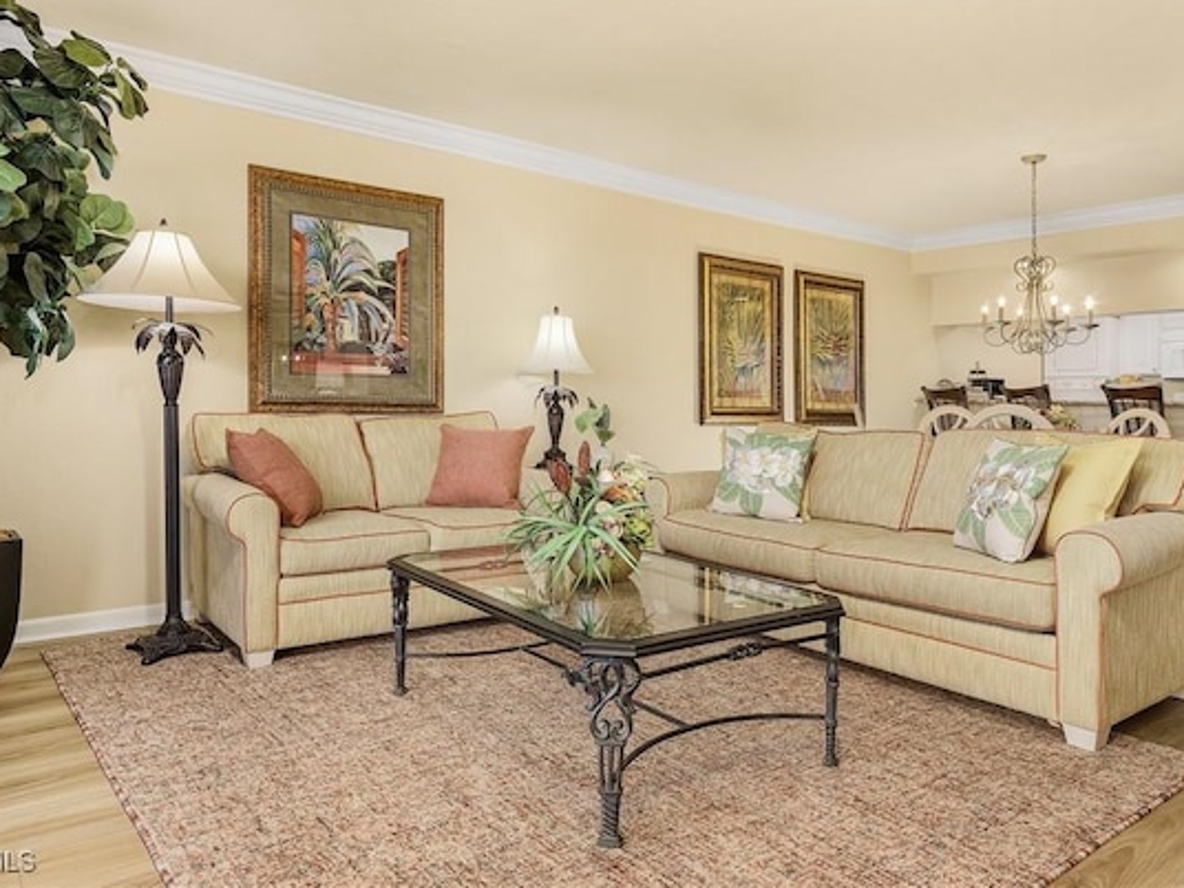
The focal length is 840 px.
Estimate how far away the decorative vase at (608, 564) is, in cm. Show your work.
Edge pixels: (567, 564), (639, 563)
Real size ~ 20.3 cm
Size in the image = sqrt((639 - 567)**2 + (564 - 563)**2) = 72 px
Depth = focal length * real size / size in the image = 840 * 20.3 / 72 = 236.8 cm
